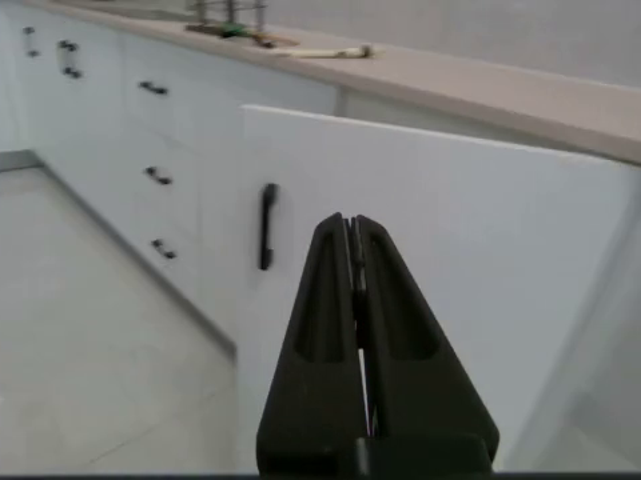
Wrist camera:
Query: Give an estimate of the distance between pixel (187, 448) and pixel (130, 338). Report lengths in m. Format: JSON
Result: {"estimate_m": 0.41}
Query: Give an estimate of the distance between pixel (211, 248) and pixel (59, 340). Report lengths in m. Format: JSON
Result: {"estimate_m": 0.51}
Query: Give an estimate of the distance between pixel (75, 214) and pixel (60, 316). Report lengths in m. Format: JSON
Result: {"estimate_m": 0.70}
